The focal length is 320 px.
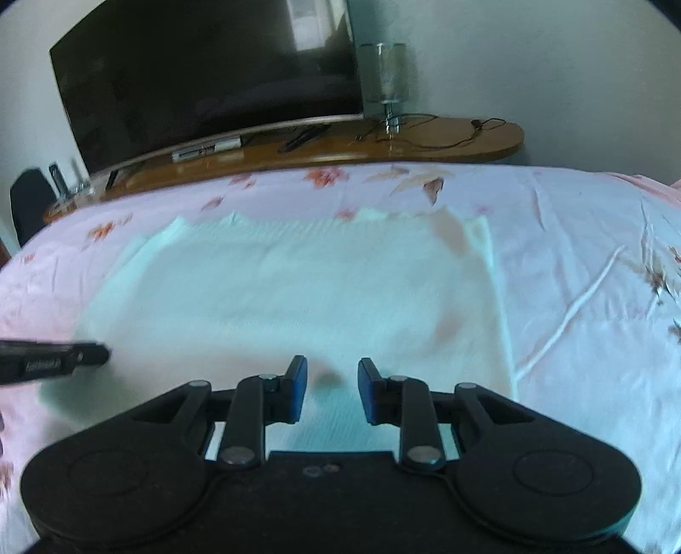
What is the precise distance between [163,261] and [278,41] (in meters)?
0.707

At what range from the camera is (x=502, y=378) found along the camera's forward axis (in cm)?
16.5

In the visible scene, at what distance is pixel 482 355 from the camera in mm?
178

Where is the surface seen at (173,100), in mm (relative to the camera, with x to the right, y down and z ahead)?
(-517, -601, 787)

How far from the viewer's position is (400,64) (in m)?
0.760

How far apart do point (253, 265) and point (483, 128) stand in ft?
2.845

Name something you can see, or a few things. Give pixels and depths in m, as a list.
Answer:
- cream knitted sweater [298,290]: 0.254 m

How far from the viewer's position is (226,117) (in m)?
0.822

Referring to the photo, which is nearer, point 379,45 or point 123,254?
point 123,254

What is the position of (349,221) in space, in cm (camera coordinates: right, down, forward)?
(1.5, -6.9, 32.1)

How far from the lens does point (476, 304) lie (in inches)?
8.03

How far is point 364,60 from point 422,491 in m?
1.008

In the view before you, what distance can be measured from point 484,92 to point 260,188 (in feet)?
2.939

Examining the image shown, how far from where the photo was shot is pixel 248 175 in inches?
18.74

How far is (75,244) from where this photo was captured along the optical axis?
418 mm

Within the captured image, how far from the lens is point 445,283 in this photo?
0.741ft

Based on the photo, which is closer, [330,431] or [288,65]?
[330,431]

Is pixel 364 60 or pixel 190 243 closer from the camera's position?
pixel 190 243
